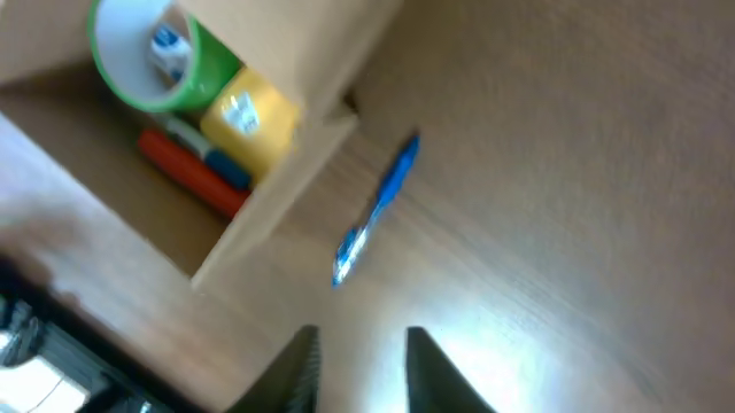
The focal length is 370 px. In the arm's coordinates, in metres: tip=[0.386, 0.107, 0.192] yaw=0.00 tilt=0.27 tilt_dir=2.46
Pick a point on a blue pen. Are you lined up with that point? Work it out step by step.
Blue pen: pixel (358, 234)
Spot straight below the gripper: (421, 185)
Offset right in the image ≈ -0.048 m
Offset up in the image ≈ -0.043 m
Image right, in the arm's axes = (cos(yaw), sin(yaw)) = (cos(0.00), sin(0.00)) = (1.000, 0.000)
Image up, in the arm's axes = (-sin(yaw), cos(yaw)) = (0.000, 1.000)
Move = offset right × image right + offset up × image up = -0.048 × (1.000, 0.000) + (-0.043) × (0.000, 1.000) = (-0.048, -0.043) m
New position = tip + move = (0.386, 0.107) + (-0.048, -0.043) = (0.338, 0.064) m
Distance to move = √((-0.048)² + (-0.043)²) = 0.064 m
Lined up (within 0.02 m)? 0.064 ≥ 0.02, so no
